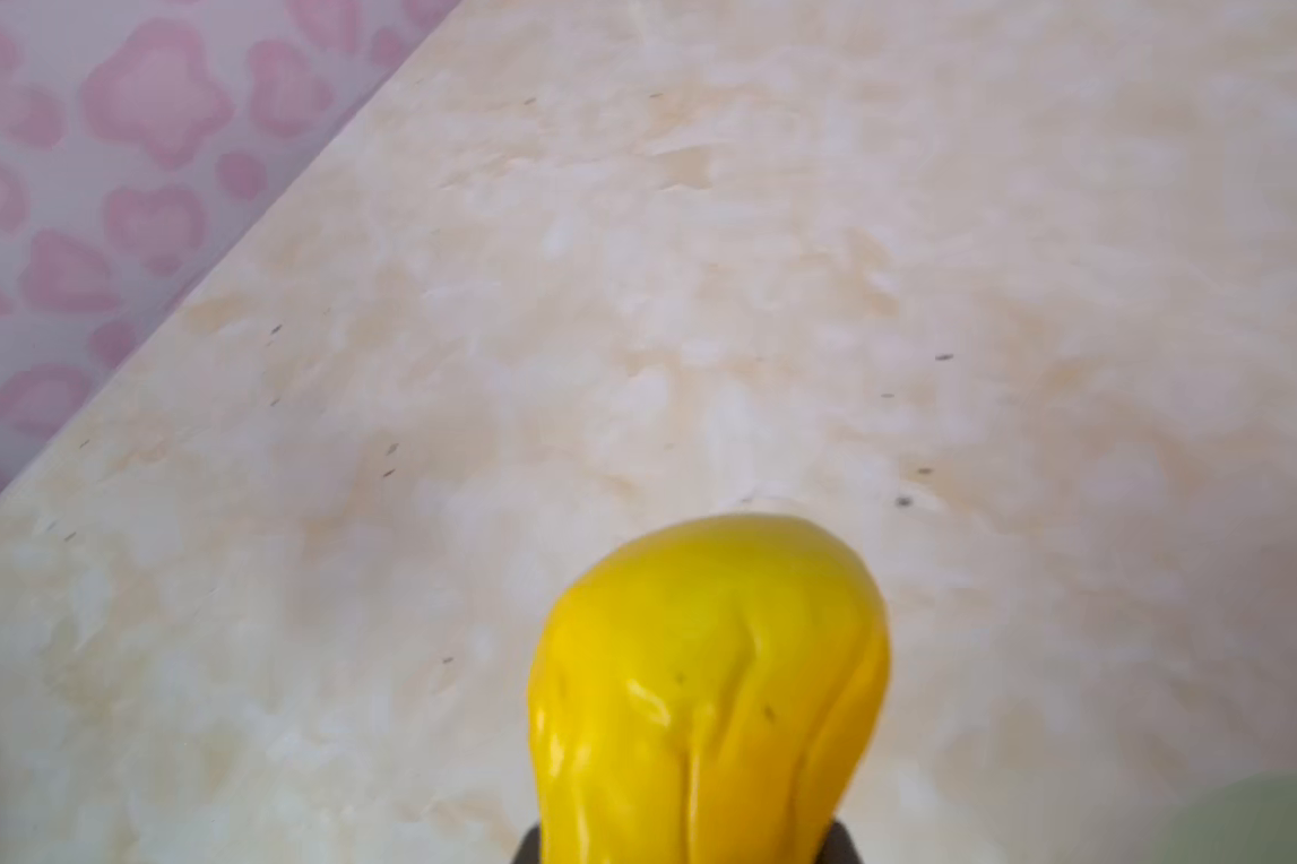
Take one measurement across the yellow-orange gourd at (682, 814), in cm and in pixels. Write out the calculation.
Real size ≈ 2.9 cm
Edge pixels: (541, 814), (832, 814)
Size in pixels = 832 - 541 = 291 px
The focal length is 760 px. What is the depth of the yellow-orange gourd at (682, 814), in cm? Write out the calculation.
Distance = focal length × real size / size in pixels = 760 × 2.9 / 291 = 7.6 cm
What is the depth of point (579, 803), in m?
0.075
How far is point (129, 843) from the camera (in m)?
0.332
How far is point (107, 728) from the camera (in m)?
0.364
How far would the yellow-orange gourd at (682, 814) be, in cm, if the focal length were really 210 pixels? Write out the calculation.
Distance = focal length × real size / size in pixels = 210 × 2.9 / 291 = 2.1 cm
